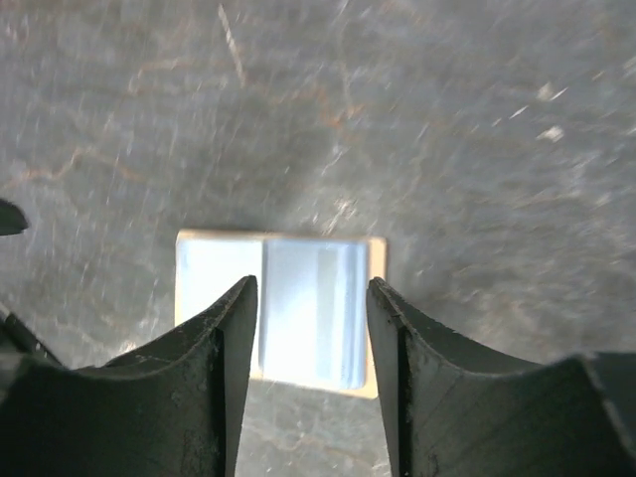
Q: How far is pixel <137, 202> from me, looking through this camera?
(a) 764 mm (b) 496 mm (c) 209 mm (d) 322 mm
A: d
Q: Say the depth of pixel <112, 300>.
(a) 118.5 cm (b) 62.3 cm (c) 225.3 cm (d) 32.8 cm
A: d
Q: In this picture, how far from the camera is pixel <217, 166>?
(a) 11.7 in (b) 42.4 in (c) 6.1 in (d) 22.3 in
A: a
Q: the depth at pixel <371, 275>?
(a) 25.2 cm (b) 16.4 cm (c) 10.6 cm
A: a
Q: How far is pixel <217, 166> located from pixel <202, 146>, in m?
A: 0.021 m
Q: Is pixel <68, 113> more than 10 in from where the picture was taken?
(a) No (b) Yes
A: b
